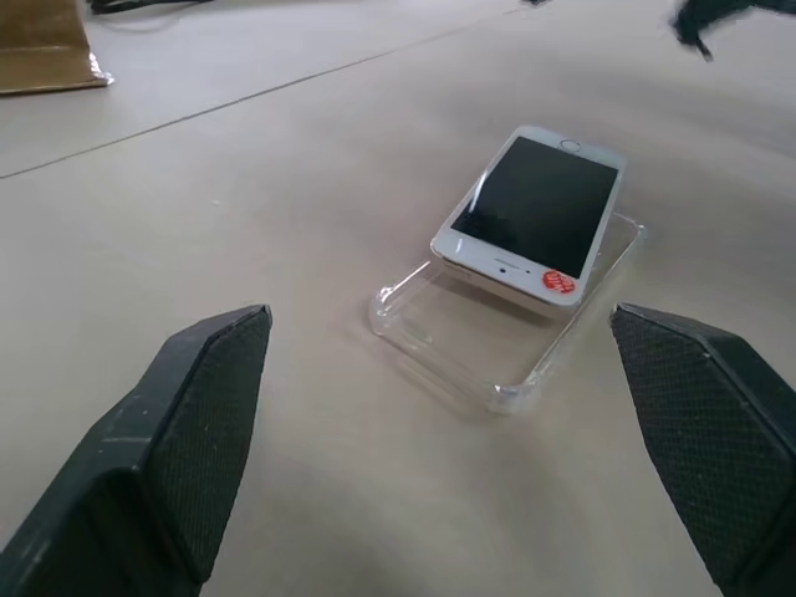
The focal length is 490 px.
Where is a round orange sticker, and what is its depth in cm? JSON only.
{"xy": [554, 279], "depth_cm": 16.9}
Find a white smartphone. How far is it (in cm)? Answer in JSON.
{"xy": [501, 220], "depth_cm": 18.7}
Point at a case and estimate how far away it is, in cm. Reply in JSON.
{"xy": [493, 351], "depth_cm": 15.8}
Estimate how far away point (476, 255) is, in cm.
17.3
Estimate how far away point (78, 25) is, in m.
0.259
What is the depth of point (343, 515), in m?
0.111
